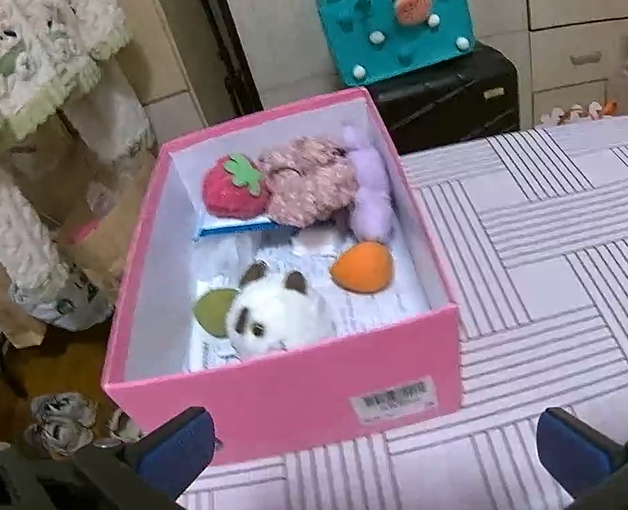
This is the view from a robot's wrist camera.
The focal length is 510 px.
The floral fabric scrunchie seen at (306, 180) has a depth from the camera of 17 inches.
The white panda plush seen at (273, 316) has a depth from the camera of 13 inches.
The pink cardboard box seen at (291, 398) has a depth from the camera of 11 inches.
The red felt strawberry seen at (230, 190) has a depth from the camera of 17 inches.
The spot at pixel (124, 109) has a depth from the camera of 47 inches.
The lilac fuzzy toy seen at (371, 184) has a depth from the camera of 17 inches.
Of the orange sponge egg seen at (361, 268) and the spot at pixel (219, 107), nearest the camera position is the orange sponge egg seen at (361, 268).
Looking at the spot at pixel (136, 113) and the green sponge egg seen at (212, 312), what sits nearer the lens is the green sponge egg seen at (212, 312).
